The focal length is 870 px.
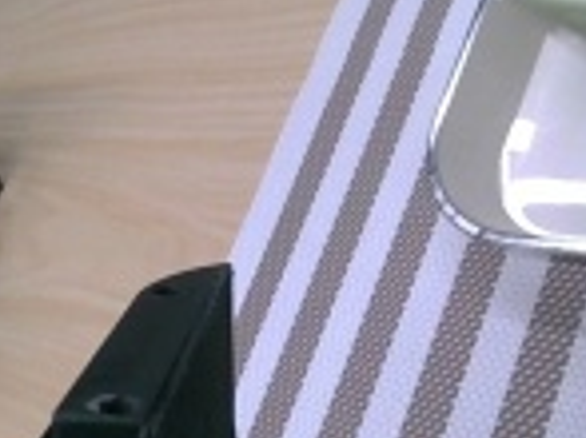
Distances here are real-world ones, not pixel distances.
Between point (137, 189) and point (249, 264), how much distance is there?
0.077 metres

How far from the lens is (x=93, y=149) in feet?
1.147

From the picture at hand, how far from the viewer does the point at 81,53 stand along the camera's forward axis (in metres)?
0.403

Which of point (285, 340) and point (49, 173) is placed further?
point (49, 173)

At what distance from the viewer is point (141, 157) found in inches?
12.61

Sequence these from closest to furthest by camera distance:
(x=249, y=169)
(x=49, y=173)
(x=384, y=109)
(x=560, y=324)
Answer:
(x=560, y=324), (x=384, y=109), (x=249, y=169), (x=49, y=173)

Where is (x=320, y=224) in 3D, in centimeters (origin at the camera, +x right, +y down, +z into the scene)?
(0.8, 0.2, 23.8)

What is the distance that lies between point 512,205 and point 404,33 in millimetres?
80

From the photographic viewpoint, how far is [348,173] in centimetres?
24.0

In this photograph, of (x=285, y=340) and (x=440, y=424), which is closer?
(x=440, y=424)

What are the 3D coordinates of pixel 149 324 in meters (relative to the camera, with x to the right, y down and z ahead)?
(-0.014, 0.011, 0.088)

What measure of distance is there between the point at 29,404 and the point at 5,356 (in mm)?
33

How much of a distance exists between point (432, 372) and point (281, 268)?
0.065 m

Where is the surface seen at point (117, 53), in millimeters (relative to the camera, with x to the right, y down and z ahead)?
(-74, -70, 377)

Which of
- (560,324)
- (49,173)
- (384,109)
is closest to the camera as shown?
(560,324)

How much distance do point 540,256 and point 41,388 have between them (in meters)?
0.181

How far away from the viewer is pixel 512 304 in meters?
0.183

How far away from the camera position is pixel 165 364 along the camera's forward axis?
0.080 m

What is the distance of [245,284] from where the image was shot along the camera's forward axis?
248mm

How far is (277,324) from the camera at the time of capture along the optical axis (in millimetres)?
231

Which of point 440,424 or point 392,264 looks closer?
point 440,424

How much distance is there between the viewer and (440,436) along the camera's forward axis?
18.0cm
